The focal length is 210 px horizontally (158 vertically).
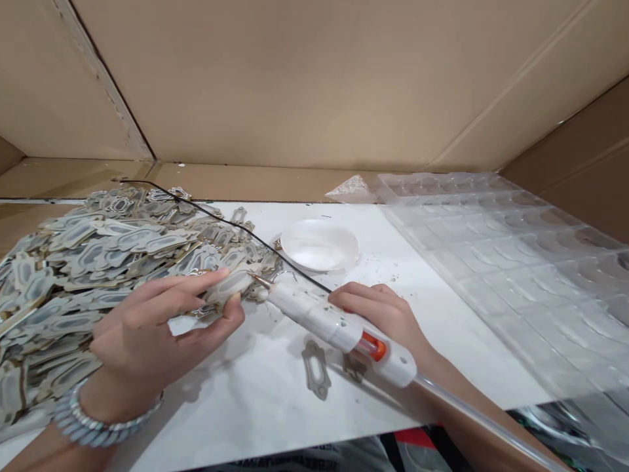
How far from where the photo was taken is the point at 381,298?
19.0 cm

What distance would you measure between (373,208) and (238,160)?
0.349 metres

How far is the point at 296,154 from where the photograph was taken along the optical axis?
1.624 ft

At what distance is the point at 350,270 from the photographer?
0.331 metres

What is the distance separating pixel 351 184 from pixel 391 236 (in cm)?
17.3

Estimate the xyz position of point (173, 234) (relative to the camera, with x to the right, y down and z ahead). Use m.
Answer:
(-0.163, -0.003, 0.220)

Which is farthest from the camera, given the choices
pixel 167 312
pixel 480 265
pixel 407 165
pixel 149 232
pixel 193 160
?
pixel 407 165

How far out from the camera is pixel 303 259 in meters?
0.298

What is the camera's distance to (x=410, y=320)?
0.189m

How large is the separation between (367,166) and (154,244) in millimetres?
549

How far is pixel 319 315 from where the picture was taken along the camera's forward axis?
0.144 m

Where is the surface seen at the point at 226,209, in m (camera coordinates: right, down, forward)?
(-0.166, -0.066, 0.367)

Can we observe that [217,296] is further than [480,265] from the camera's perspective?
No

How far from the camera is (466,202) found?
52.1 centimetres

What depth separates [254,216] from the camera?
372mm

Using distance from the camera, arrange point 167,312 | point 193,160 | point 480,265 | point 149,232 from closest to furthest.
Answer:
point 167,312, point 149,232, point 480,265, point 193,160

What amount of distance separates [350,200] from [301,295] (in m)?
0.357

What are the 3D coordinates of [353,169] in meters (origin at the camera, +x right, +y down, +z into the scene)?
(0.099, -0.233, 0.559)

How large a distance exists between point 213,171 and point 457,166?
2.101ft

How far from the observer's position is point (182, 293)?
0.108 meters

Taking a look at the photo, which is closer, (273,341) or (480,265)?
(273,341)

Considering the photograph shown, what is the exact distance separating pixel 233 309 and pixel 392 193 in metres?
0.415

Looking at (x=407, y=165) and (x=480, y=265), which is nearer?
(x=480, y=265)
